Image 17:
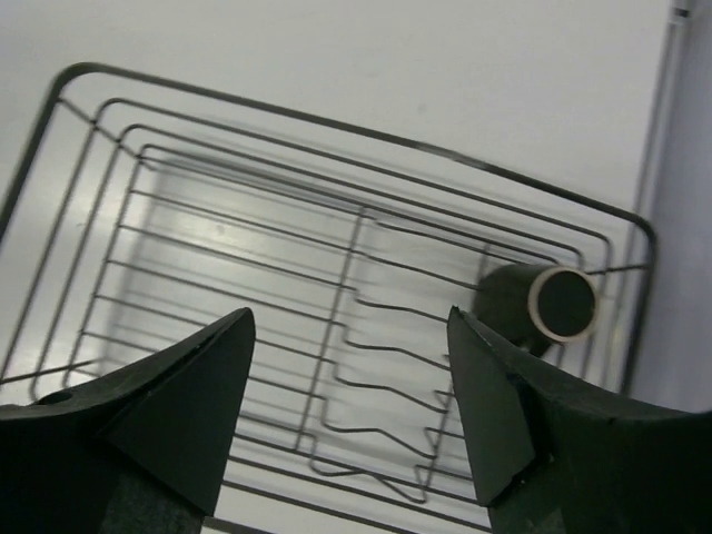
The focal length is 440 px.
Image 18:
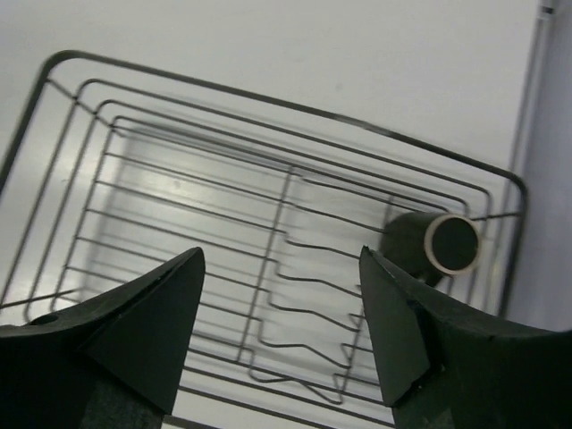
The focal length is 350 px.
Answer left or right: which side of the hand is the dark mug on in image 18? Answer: right
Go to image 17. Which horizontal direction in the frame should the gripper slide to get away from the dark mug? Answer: left
